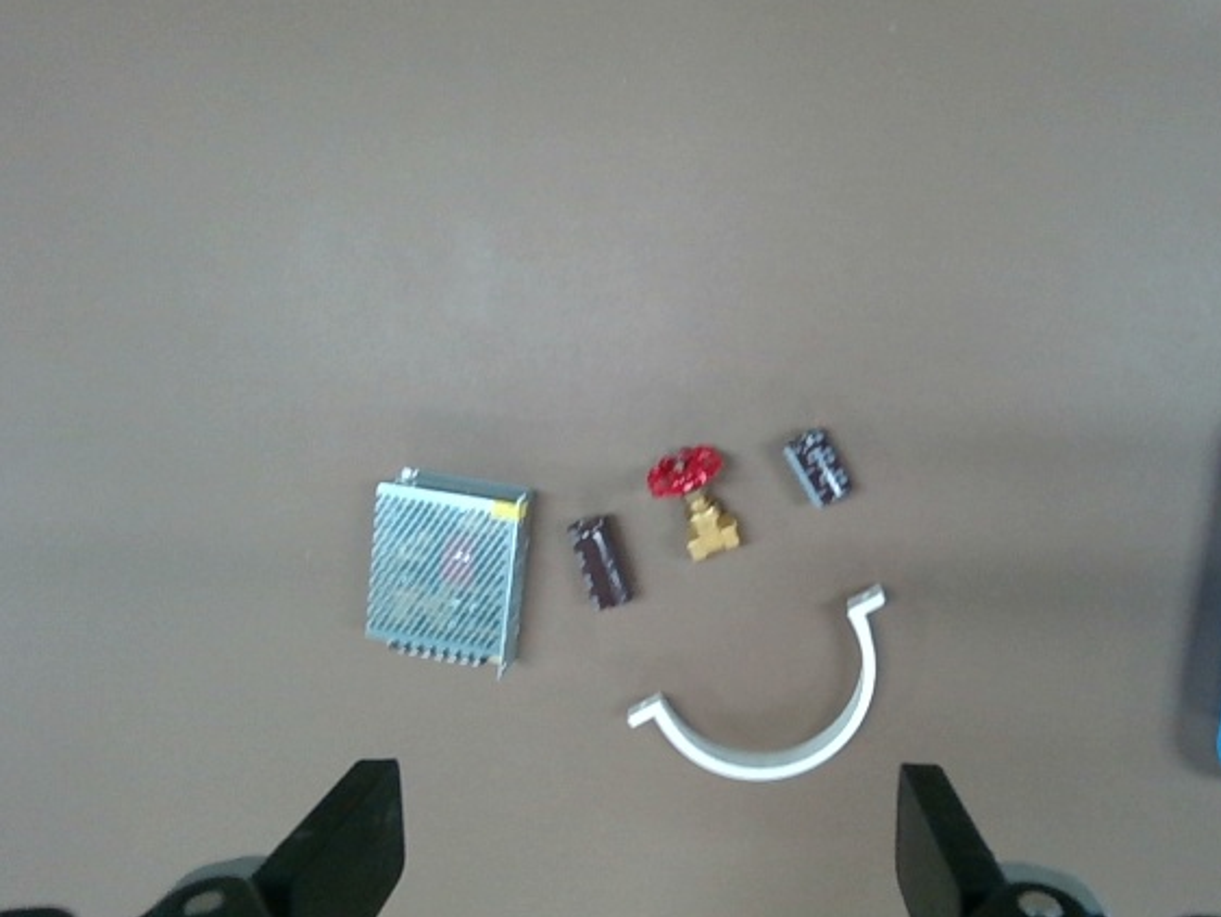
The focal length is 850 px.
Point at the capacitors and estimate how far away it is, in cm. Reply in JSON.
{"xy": [602, 559], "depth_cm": 58.0}
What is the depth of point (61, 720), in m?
0.658
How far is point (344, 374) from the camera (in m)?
0.599
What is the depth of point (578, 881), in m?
0.642
